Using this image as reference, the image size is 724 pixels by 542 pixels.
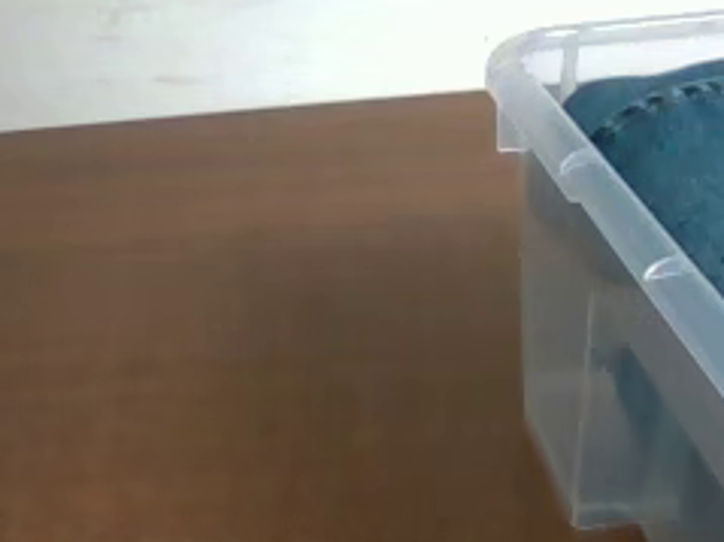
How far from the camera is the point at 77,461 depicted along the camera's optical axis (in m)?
0.36

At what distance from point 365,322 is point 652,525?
0.15 m

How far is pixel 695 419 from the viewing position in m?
0.20

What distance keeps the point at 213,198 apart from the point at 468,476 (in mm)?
238

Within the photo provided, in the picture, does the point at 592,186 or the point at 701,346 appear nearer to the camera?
the point at 701,346

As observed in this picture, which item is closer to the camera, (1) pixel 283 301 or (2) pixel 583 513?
(2) pixel 583 513

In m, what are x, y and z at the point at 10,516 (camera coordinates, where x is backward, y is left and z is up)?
(-0.333, 0.124, -0.087)

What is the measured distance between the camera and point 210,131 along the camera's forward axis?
23.53 inches

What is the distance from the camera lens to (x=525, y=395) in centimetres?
37.4

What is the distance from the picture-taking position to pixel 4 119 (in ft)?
1.99

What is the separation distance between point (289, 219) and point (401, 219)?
5.6 cm

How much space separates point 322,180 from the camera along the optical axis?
538 mm

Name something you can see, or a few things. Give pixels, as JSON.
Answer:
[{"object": "container wall", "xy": [649, 392]}]

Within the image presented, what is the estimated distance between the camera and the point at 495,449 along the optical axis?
0.36 metres

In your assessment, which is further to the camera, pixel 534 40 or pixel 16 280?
pixel 16 280

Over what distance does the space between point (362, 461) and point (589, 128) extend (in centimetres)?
14.4

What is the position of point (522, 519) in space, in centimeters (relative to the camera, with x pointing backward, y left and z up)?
(-33.4, -5.1, -8.2)

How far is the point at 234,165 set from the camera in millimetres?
557
